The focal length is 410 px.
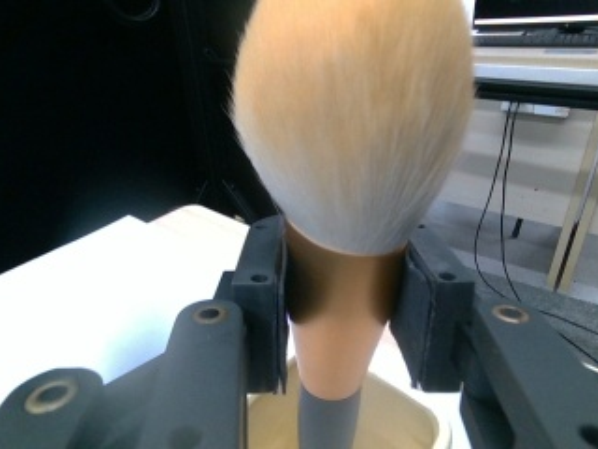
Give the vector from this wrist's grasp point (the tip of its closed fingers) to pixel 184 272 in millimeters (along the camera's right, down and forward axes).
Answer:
(-134, 45, 328)

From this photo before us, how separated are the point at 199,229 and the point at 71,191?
89.8 centimetres

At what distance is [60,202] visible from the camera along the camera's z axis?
123.5cm

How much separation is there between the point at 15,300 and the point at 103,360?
15.4cm

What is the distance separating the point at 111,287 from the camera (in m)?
0.428

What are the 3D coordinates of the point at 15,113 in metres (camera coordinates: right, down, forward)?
(-0.756, -0.297, 1.081)

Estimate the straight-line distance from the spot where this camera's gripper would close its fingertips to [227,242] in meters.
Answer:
0.426

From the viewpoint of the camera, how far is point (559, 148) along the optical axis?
1146mm

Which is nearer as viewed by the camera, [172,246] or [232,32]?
[172,246]

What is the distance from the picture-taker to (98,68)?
1.230 meters

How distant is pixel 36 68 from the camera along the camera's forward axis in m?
1.096

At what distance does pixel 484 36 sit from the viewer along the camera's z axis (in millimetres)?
1354

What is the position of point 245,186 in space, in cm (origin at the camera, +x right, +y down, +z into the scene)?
(-19.9, -14.3, 152.4)

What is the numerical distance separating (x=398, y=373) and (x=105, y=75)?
51.04 inches

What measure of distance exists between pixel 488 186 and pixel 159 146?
114.0 cm

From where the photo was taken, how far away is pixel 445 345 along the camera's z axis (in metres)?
0.077

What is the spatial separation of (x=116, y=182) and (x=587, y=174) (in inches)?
56.94

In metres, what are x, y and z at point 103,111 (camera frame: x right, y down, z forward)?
(-0.611, -0.354, 1.269)

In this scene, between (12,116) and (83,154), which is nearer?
(12,116)

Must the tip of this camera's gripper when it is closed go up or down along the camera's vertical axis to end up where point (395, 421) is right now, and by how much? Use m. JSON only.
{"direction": "down", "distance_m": 0.083}

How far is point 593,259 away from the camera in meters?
1.446

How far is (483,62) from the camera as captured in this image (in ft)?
3.514

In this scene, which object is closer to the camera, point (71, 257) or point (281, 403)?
point (281, 403)

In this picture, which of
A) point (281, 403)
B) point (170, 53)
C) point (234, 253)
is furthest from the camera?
point (170, 53)

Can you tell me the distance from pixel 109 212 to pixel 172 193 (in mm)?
258

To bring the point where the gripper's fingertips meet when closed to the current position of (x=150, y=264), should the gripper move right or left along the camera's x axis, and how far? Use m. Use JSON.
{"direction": "left", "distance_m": 0.176}

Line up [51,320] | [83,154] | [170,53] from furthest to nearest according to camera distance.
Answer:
1. [170,53]
2. [83,154]
3. [51,320]
